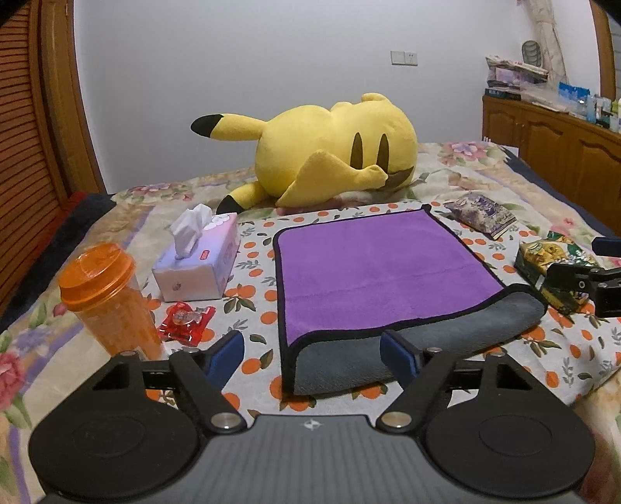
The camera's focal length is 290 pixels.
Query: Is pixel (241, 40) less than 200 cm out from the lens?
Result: yes
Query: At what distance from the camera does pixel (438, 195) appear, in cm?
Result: Close to 63.4 cm.
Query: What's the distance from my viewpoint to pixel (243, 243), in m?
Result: 0.484 m or so.
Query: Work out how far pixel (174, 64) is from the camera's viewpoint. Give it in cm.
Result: Around 117.4 cm.
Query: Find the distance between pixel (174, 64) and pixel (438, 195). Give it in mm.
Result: I get 1540 mm.
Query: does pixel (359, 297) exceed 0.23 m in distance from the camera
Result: yes
